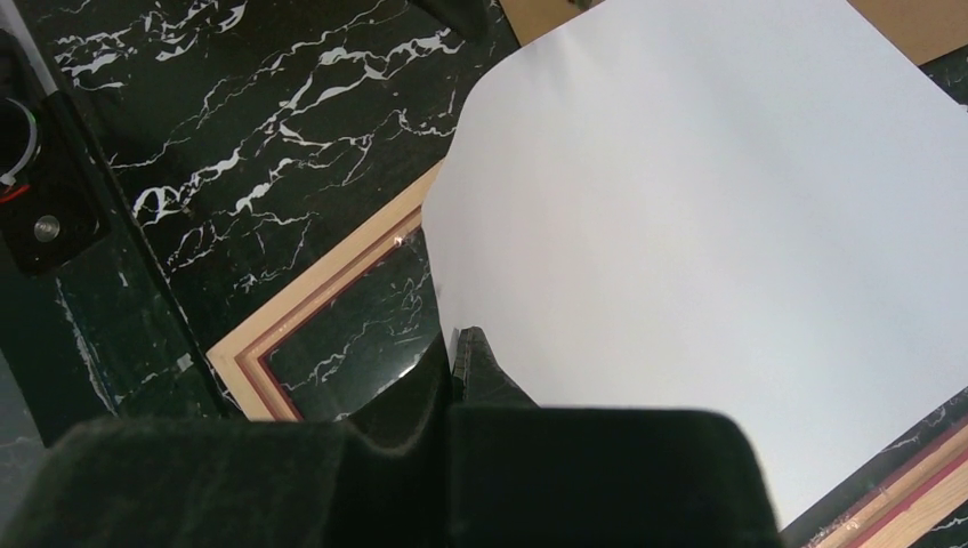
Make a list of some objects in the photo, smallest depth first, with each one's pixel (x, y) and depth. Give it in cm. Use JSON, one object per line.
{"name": "wooden picture frame", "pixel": [933, 484], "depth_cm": 27.3}
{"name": "wooden picture frame", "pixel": [239, 359], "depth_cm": 31.6}

